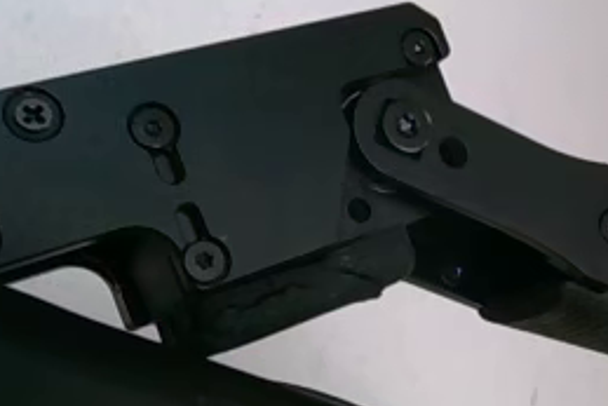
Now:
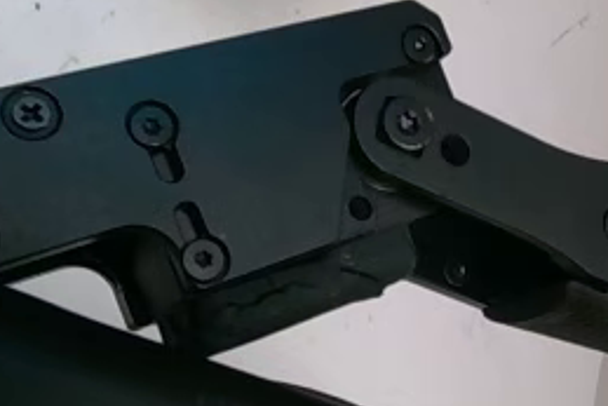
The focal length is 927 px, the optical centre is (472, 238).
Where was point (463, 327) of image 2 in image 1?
hidden
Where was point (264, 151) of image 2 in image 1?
on the gripper
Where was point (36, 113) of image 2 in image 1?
on the gripper
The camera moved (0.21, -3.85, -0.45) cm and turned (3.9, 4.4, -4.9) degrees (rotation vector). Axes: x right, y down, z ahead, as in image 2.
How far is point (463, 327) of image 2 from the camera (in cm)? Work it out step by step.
Match in image 1: hidden, so can't triangulate
Depth ≈ 47.6 cm
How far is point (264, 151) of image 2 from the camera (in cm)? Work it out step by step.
Match in image 1: it moves with the camera, so can't triangulate
Depth ≈ 8.1 cm
